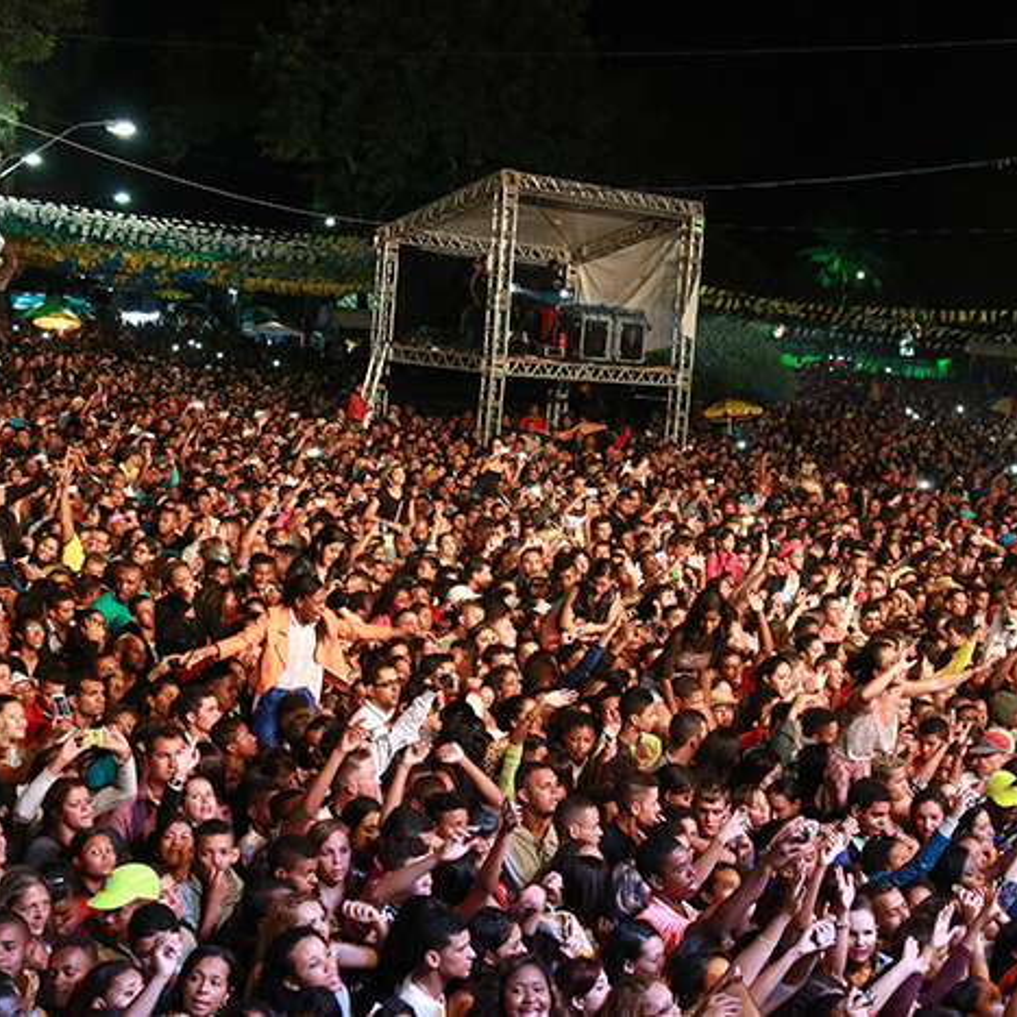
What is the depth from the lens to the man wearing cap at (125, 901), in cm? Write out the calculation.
Edge pixels: (150, 866), (101, 959)
Physical size across the line of sight ≈ 30.8 cm
Apparent size = √((150 - 101)² + (959 - 866)²) = 105 px
Focal length ≈ 1440 px
Distance = focal length · physical size / apparent size = 1440 · 30.8 / 105 = 422.4 cm
